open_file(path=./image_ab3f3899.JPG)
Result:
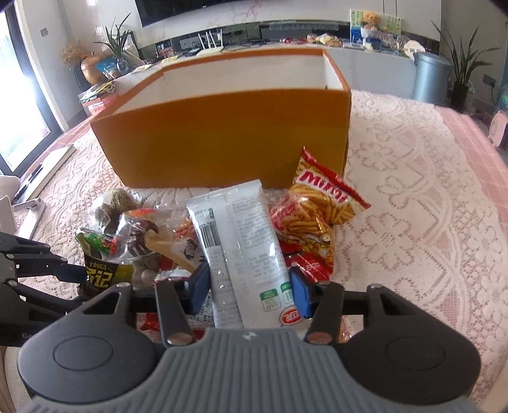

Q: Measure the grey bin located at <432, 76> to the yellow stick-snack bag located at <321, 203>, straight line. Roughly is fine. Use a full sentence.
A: The grey bin located at <432, 76> and the yellow stick-snack bag located at <321, 203> are 149 centimetres apart.
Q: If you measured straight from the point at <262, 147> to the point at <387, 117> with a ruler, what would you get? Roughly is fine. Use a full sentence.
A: From the point at <262, 147> to the point at <387, 117> it is 28 centimetres.
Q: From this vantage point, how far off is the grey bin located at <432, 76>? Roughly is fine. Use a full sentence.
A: The photo places the grey bin located at <432, 76> at a depth of 92 centimetres.
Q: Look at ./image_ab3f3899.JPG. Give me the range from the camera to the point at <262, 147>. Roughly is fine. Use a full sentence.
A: From where the picture was taken, the point at <262, 147> is about 22 centimetres away.
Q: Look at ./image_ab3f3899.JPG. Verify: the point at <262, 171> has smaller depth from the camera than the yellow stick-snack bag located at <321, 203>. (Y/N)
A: N
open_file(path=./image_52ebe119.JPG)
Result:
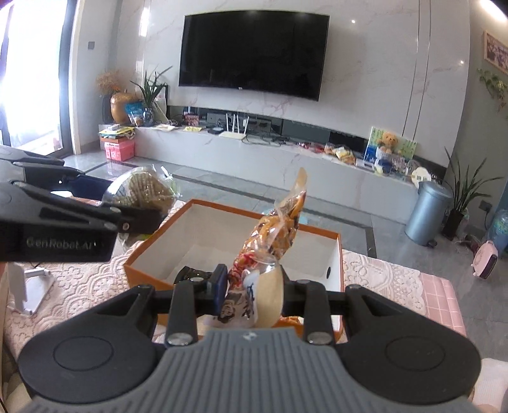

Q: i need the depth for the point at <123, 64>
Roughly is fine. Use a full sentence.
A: The z-distance from the camera to the point at <123, 64> is 192 centimetres.
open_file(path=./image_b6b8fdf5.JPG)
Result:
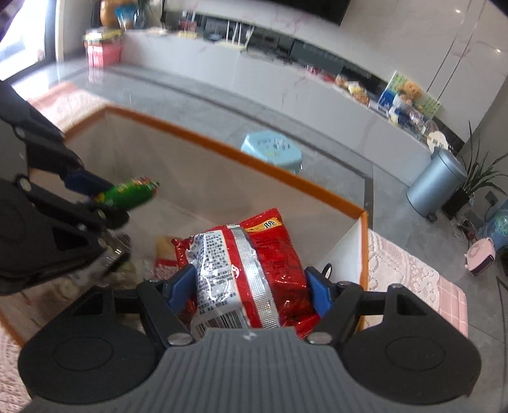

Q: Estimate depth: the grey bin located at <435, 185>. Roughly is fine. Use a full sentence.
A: The camera is separated from the grey bin located at <435, 185> by 105 centimetres.
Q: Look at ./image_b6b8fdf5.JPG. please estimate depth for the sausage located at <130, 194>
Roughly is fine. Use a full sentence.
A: The distance between the camera and the sausage located at <130, 194> comes out to 16 centimetres.
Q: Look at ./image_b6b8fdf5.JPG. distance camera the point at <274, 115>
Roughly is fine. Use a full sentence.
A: From the lens, the point at <274, 115> is about 137 centimetres away.
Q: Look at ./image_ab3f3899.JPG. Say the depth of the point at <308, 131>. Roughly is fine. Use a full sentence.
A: The point at <308, 131> lies at roughly 20 centimetres from the camera.
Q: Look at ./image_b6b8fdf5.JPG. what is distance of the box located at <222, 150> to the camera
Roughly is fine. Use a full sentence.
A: The box located at <222, 150> lies at roughly 19 centimetres from the camera.
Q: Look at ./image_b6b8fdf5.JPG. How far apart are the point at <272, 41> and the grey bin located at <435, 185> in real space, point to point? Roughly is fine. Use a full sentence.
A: As the crow flies, the point at <272, 41> to the grey bin located at <435, 185> is 137 centimetres.
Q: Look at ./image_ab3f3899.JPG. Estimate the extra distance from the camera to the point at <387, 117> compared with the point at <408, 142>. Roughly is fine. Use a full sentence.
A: The point at <387, 117> sits deeper in the scene than the point at <408, 142>, by 5 centimetres.
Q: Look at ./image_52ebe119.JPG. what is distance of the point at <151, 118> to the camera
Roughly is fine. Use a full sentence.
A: Relative to the camera, the point at <151, 118> sits at a depth of 195 centimetres.
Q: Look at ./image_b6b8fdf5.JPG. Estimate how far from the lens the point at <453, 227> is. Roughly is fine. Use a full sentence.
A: Looking through the camera, the point at <453, 227> is about 124 centimetres away.
